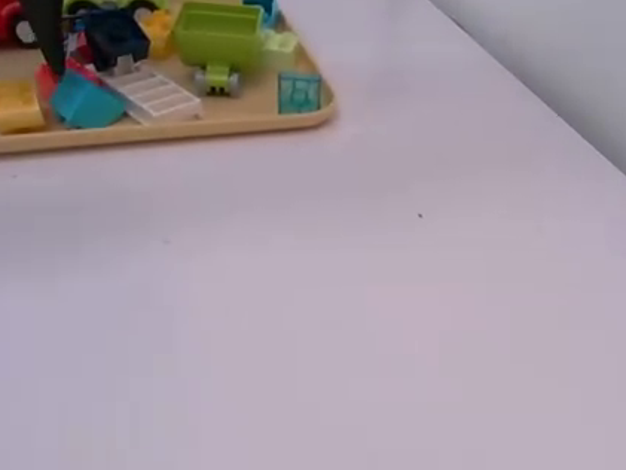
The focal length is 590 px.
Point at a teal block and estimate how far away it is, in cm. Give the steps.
Location: (299, 89)
Endpoints: (278, 93), (320, 93)
Size in pixels = 320 − 278 = 42 px
Actual size ≈ 3.3 cm
Distance from the camera = focal length × actual size / size in pixels = 590 × 3.3 / 42 = 46.4 cm
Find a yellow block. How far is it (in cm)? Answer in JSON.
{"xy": [9, 101], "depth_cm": 38.3}
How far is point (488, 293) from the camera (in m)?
0.339
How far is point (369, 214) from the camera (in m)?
0.379
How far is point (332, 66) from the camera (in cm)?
53.4
